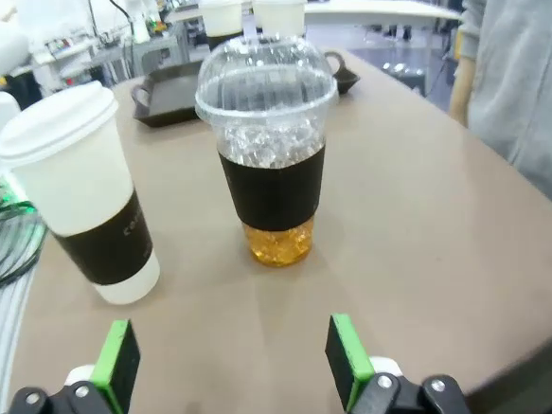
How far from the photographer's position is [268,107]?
0.19m

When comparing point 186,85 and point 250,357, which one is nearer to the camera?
point 250,357

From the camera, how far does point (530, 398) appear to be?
0.538 feet

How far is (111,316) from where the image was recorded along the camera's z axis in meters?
0.25

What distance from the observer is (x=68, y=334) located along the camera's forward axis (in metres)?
0.24

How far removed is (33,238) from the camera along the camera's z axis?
0.55 meters

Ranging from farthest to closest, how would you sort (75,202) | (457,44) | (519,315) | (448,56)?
(448,56) > (457,44) > (519,315) > (75,202)

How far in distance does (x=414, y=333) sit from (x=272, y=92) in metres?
0.19

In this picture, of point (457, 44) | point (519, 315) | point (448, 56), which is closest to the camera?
point (519, 315)

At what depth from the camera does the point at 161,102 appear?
60.0cm

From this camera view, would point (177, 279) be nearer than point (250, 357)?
No

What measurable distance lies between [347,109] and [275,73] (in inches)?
14.28

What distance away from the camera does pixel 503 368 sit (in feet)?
0.63

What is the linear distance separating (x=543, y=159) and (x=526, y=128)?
50 mm

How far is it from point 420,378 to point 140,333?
0.21m

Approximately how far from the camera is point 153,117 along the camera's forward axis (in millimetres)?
497

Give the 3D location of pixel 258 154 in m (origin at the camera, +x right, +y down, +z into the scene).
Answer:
(-0.011, -0.031, 0.205)

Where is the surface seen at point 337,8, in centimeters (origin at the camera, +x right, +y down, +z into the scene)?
(34.7, -111.2, 167.6)

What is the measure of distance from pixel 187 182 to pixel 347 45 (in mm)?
4718

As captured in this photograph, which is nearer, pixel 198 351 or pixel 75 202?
pixel 75 202

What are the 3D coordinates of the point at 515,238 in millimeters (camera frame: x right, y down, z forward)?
(242, 29, 286)

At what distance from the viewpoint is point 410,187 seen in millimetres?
360

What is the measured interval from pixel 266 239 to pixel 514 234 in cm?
25.2
